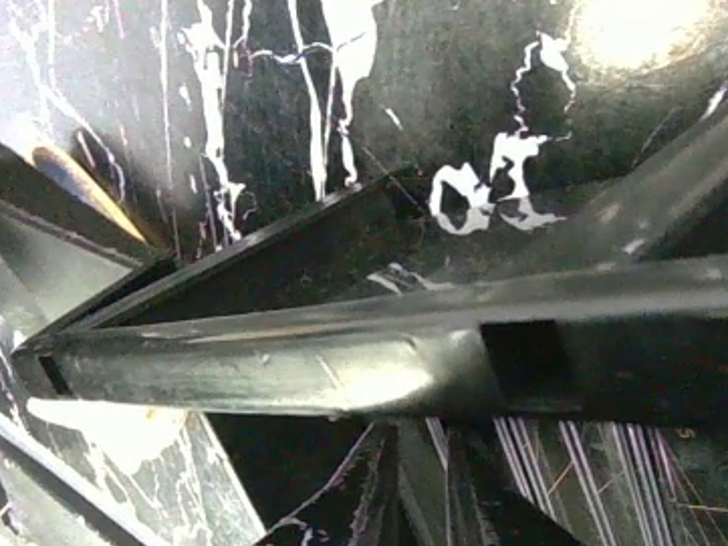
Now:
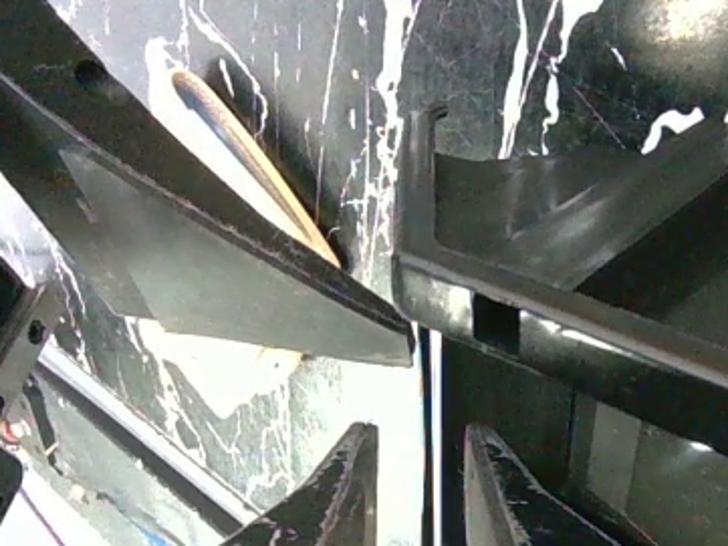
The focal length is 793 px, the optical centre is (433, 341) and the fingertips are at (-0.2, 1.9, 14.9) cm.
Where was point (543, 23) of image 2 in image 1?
[327, 88]
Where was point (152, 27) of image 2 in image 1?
[17, 103]
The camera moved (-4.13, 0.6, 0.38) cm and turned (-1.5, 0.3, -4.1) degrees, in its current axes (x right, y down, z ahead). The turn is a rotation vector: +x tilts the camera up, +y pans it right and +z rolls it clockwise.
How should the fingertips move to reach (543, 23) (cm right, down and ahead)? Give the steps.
In image 1: (327, 88)
Lens distortion: small
With the camera's turn undone = (327, 88) rotated by (1.5, -0.3, 4.1) degrees = (341, 58)
Parallax in x = 341 - 543 = -202 px
Pixels from centre = 341 - 433 = -92 px
Depth = (focal length * move right - pixels from centre * move ahead) / parallax = (793 * (-4.13) - (-92) * 0.38) / (-202) = (-3275.09 - (-34.96)) / (-202) = -3240.13 / (-202) = 16.0 cm
Right of the camera = (x - centre x) * depth / focal length = (543 - 433) * 16.0 / 793 = 2.2 cm
Down from the camera = (y - centre y) * depth / focal length = (23 - 341) * 16.0 / 793 = -6.4 cm
Offset = (right, down, depth) - fingertips = (2.2, -6.4, 16.0) - (-0.2, 1.9, 14.9) = (2.4, -8.3, 1.1) cm
Between the fingers? no
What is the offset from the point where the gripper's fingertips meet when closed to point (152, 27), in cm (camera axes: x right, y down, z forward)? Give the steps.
In image 1: (17, 103)
Lens distortion: small
With the camera's turn undone = (17, 103) rotated by (1.5, -0.3, 4.1) degrees = (27, 50)
Parallax in x = 27 - 152 = -125 px
Pixels from centre = 27 - 433 = -406 px
Depth = (focal length * move right - pixels from centre * move ahead) / parallax = (793 * (-4.13) - (-406) * 0.38) / (-125) = (-3275.09 - (-154.28)) / (-125) = -3120.81 / (-125) = 25.0 cm
Right of the camera ≈ -9.0 cm
Down from the camera ≈ -10.0 cm
Offset = (right, down, depth) - fingertips = (-9.0, -10.0, 25.0) - (-0.2, 1.9, 14.9) = (-8.8, -11.9, 10.1) cm
Between the fingers? no
